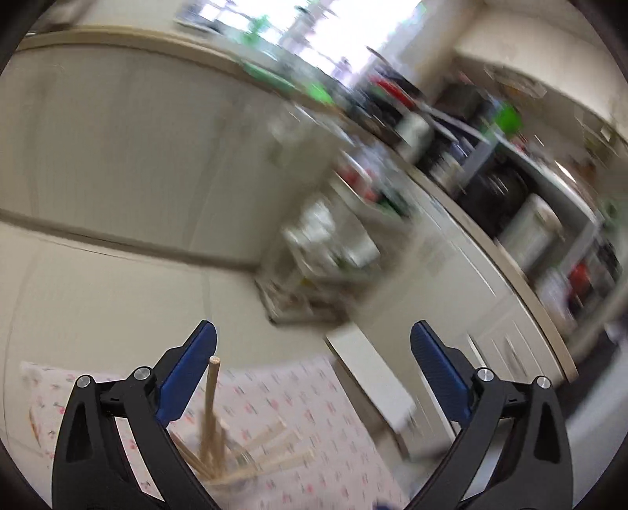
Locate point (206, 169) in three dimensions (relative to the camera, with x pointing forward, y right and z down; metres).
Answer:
(0.707, -0.347, -0.283)

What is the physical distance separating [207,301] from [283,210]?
18.97 inches

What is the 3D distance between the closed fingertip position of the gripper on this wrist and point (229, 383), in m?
0.272

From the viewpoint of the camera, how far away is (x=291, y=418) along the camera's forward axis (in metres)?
0.318

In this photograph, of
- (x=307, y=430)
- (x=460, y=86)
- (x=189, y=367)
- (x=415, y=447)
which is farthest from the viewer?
(x=460, y=86)

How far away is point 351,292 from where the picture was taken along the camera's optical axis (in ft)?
3.744

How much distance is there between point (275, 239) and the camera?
3.318ft

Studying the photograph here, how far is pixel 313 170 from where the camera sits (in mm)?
726

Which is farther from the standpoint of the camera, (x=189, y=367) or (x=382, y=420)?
(x=382, y=420)

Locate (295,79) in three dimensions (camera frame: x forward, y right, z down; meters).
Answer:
(1.067, -0.089, -0.967)

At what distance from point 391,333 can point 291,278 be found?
1.610 feet

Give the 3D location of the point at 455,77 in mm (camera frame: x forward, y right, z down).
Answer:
(1044, 941, -1165)

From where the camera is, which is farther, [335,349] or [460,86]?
[460,86]

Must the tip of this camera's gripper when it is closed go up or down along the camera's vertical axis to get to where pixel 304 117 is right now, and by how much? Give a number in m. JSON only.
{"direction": "up", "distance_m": 0.422}

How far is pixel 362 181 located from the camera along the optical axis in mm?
669

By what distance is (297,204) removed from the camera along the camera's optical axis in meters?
0.917

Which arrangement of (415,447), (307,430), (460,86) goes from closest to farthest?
1. (307,430)
2. (415,447)
3. (460,86)

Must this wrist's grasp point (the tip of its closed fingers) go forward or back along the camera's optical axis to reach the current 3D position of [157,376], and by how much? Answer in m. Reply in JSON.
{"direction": "back", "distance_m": 0.062}

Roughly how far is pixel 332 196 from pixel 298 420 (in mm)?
653

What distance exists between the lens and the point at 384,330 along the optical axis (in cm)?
100.2

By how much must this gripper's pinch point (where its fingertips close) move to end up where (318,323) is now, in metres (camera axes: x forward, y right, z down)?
(0.989, 0.033, 0.291)

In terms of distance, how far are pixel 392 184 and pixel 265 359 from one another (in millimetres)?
807

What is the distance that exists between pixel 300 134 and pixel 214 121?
0.271 m

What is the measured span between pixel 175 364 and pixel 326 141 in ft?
2.260

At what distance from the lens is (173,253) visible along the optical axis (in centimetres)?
89.4

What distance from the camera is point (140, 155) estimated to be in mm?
579

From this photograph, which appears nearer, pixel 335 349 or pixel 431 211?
pixel 335 349
